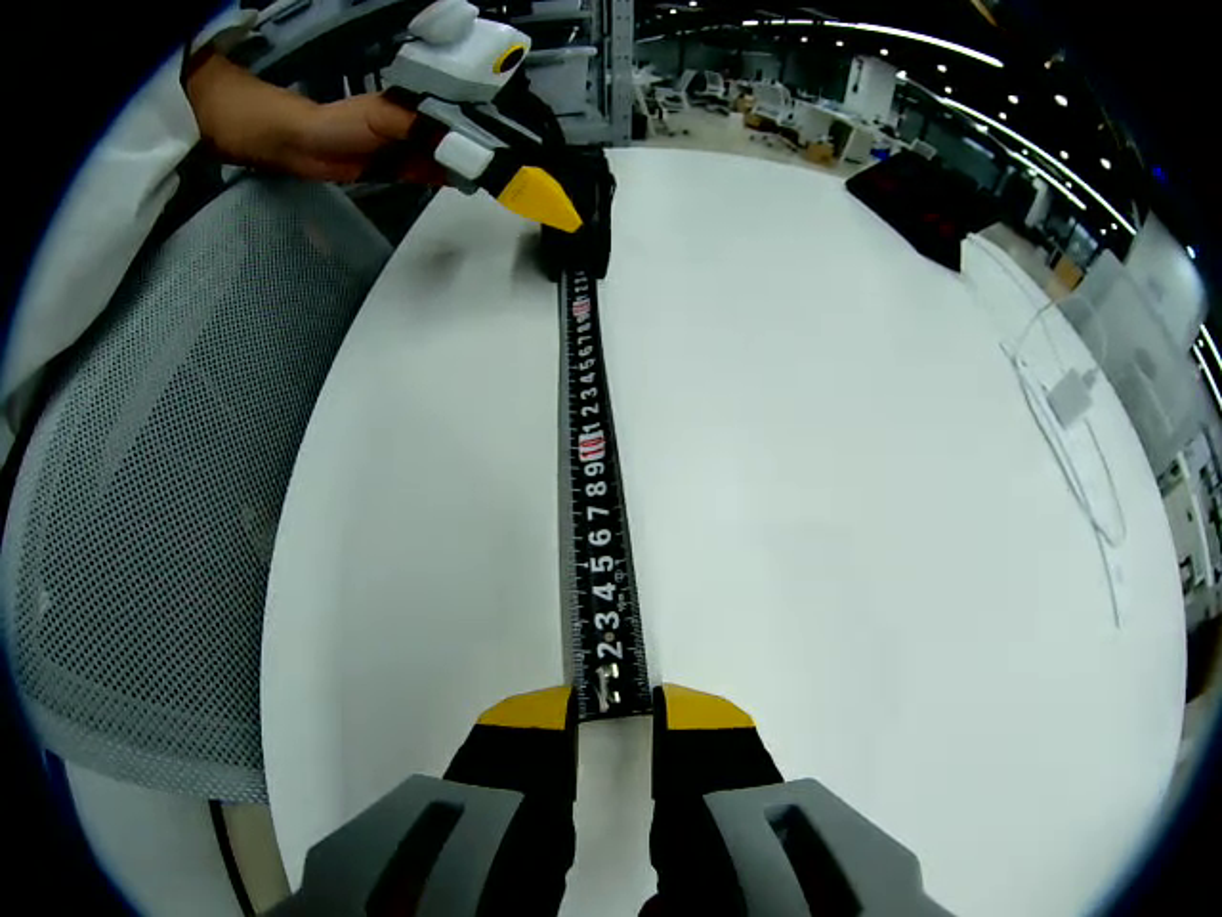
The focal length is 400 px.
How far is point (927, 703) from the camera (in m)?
0.12
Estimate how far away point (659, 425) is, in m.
0.18
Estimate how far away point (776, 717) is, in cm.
12.3
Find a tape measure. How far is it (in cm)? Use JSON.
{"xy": [600, 583], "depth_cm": 13.9}
